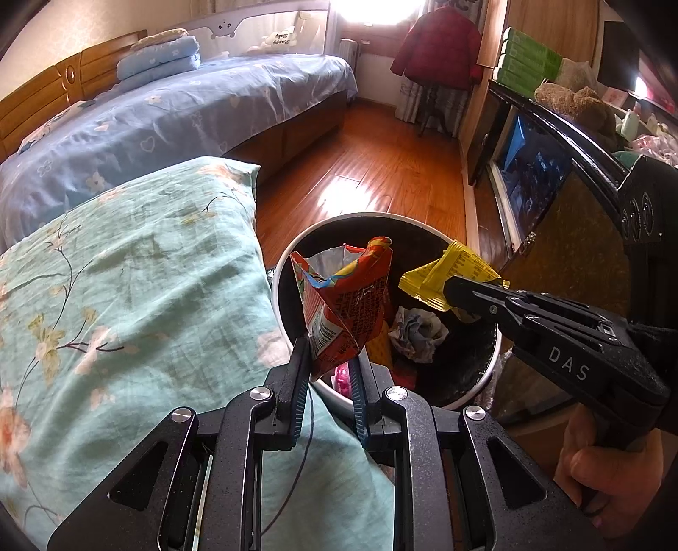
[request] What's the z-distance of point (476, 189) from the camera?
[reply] Approx. 91.8 centimeters.
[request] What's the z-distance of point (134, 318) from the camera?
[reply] Approx. 14.6 centimeters.
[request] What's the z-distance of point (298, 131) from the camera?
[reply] Approx. 104.2 centimeters.
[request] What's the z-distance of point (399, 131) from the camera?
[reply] Approx. 168.6 centimeters.
